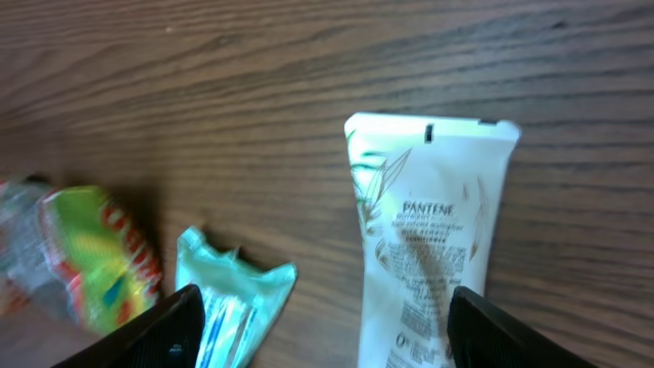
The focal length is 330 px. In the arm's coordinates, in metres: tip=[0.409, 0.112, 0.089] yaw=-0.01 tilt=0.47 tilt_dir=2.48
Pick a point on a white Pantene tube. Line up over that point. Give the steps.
White Pantene tube: at (427, 162)
Going straight down, the gripper lands at: (375, 240)
Offset right in the picture ≈ 0.021 m
Offset up in the picture ≈ 0.037 m
Picture right, in the arm's axes = (cos(yaw), sin(yaw)) = (cos(-0.01), sin(-0.01)) = (1.000, -0.010)
Picture up, in the arm's axes = (-sin(yaw), cos(yaw)) = (0.010, 1.000)
Move = offset right × picture right + offset up × picture up = 0.021 × (1.000, -0.010) + 0.037 × (0.010, 1.000) = (0.021, 0.037) m
Target = tip + move = (0.409, 0.112) + (0.021, 0.037) = (0.430, 0.149) m
Distance to move = √(0.021² + 0.037²) = 0.043 m
Lined up before the move (within 0.02 m)? 0.043 ≥ 0.02, so no
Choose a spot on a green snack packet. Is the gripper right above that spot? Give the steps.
Green snack packet: at (246, 292)
Going straight down, the gripper lands at: (375, 240)
Offset right in the picture ≈ -0.080 m
Offset up in the picture ≈ -0.046 m
Picture right, in the arm's axes = (cos(yaw), sin(yaw)) = (cos(-0.01), sin(-0.01)) = (1.000, -0.010)
Picture up, in the arm's axes = (-sin(yaw), cos(yaw)) = (0.010, 1.000)
Move = offset right × picture right + offset up × picture up = -0.080 × (1.000, -0.010) + (-0.046) × (0.010, 1.000) = (-0.080, -0.045) m
Target = tip + move = (0.409, 0.112) + (-0.080, -0.045) = (0.329, 0.067) m
Distance to move = √((-0.080)² + (-0.045)²) = 0.092 m
Lined up (within 0.02 m)? 0.092 ≥ 0.02, so no
